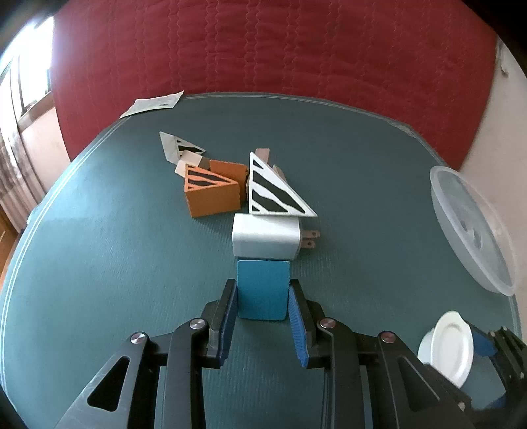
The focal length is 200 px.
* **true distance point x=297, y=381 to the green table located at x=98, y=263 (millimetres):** 171
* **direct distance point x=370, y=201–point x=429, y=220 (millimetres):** 90
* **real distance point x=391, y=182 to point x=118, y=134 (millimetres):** 452
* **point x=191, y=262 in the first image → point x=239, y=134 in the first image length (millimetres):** 197
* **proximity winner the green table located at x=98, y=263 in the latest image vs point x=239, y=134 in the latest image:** green table located at x=98, y=263 in the latest image
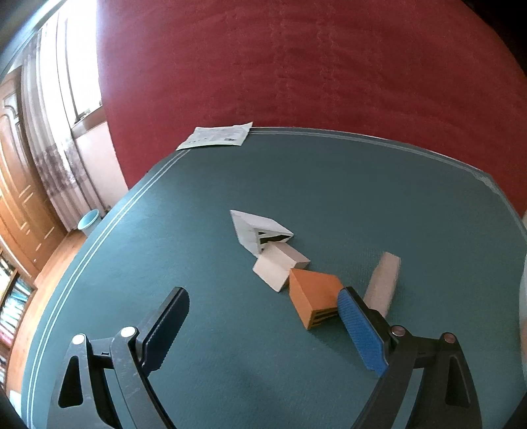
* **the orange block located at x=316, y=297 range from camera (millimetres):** 113
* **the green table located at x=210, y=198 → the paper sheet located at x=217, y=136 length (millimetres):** 206
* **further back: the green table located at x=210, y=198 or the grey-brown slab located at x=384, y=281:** green table
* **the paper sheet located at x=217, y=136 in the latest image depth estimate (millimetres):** 374
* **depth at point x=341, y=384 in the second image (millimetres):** 95
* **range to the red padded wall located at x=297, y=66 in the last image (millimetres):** 321
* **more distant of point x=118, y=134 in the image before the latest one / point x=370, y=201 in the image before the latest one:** point x=118, y=134 in the image before the latest one
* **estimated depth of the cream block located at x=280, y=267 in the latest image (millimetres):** 147
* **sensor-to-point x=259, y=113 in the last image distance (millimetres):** 412
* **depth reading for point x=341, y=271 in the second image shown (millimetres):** 155
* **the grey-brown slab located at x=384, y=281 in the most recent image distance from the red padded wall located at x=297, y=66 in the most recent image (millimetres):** 431
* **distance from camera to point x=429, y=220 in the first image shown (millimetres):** 185
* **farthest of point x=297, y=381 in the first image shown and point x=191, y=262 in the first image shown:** point x=191, y=262 in the first image shown
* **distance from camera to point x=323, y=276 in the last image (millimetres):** 130
